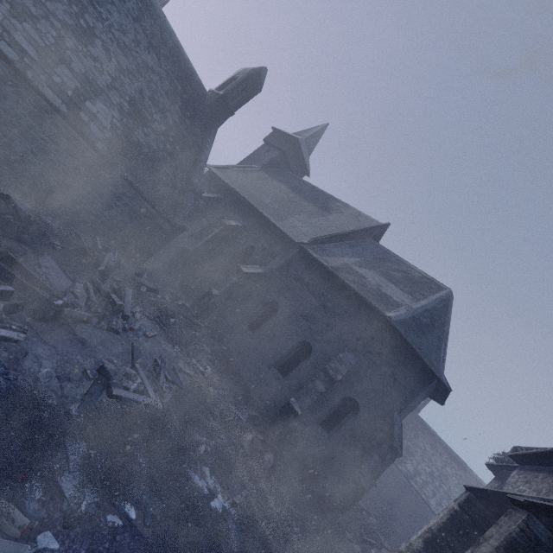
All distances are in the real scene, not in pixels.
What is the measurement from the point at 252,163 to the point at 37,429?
25.9m

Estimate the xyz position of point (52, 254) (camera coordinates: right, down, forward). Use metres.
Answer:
(-6.09, -0.60, 7.50)

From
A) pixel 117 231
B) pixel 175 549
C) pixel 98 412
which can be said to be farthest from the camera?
pixel 117 231

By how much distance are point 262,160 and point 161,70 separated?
45.3ft

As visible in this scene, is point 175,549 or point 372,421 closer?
point 175,549

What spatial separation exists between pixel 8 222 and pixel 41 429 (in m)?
5.03

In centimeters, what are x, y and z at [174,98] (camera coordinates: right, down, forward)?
(-506, -885, 1378)

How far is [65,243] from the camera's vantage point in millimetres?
8555

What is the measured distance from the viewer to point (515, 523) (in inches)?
118

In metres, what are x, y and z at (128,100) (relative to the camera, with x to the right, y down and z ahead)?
(-6.00, -7.12, 11.20)

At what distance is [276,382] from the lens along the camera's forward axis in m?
12.2

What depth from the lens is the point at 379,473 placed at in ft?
43.1

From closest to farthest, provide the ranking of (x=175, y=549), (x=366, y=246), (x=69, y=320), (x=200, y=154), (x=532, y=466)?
(x=175, y=549), (x=69, y=320), (x=532, y=466), (x=200, y=154), (x=366, y=246)

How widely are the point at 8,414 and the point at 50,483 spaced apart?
118 centimetres

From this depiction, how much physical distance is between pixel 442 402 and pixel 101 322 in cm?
1484

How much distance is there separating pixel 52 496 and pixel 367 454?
10.6m

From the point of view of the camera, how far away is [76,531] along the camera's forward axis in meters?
3.81

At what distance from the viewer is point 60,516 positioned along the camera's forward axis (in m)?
3.78

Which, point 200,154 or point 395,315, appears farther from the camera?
point 200,154

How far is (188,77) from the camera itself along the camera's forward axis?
14977 millimetres

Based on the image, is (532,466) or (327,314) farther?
(327,314)

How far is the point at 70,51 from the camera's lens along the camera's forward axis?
922 cm

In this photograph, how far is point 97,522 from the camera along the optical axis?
4.11 meters
